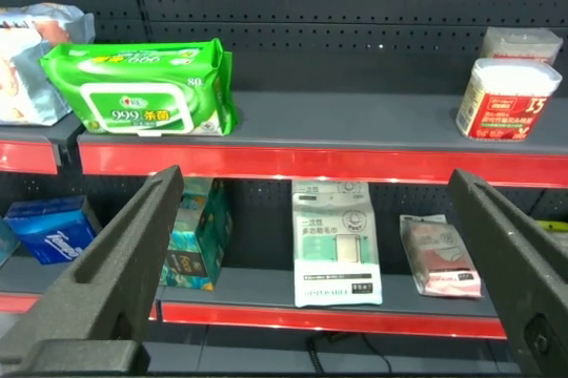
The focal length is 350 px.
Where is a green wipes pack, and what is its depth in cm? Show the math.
Position in the image: (143, 89)
Edges: (62, 92), (229, 86)
Span in pixels = √((229 − 62)² + (92 − 86)²) = 167 px
True span ≈ 18.5 cm
Depth = focal length × true span ÷ span in pixels = 350 × 18.5 ÷ 167 = 38.8 cm
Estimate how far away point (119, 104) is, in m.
0.387
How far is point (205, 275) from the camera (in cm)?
69.0
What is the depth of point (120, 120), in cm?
40.7
